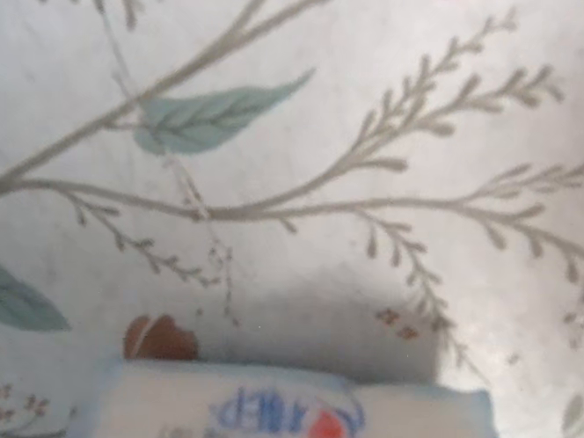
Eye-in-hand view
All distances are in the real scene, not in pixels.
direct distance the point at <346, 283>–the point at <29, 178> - 4.6 cm
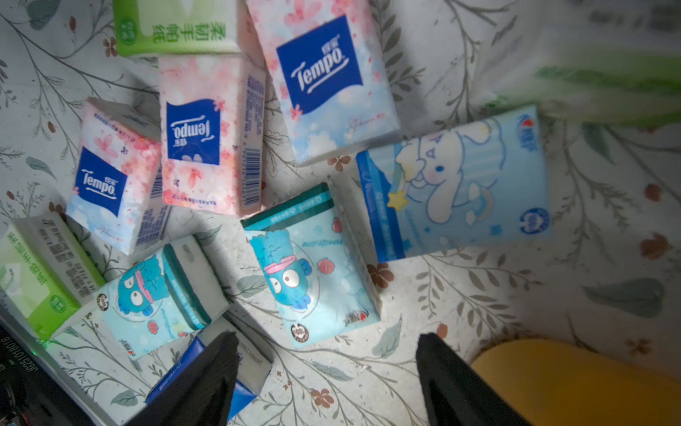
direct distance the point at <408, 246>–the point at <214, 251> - 13.6 cm
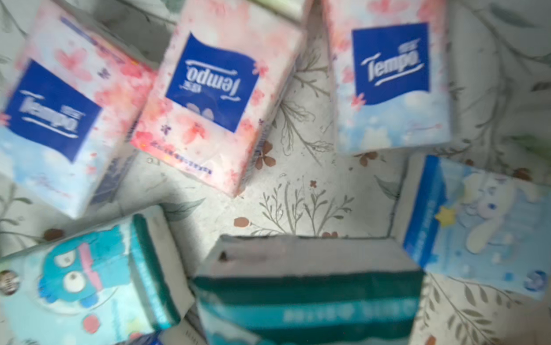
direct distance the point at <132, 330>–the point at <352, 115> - 14.0 cm
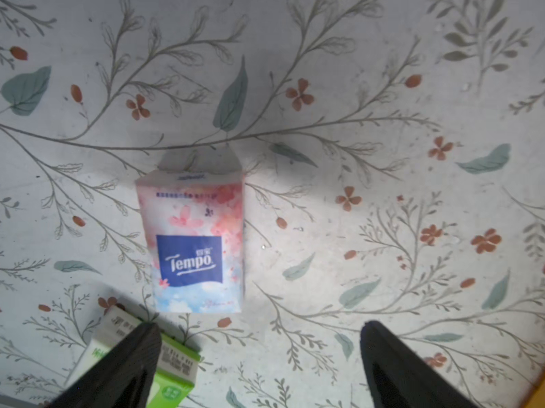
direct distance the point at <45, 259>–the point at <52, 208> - 3.8 cm
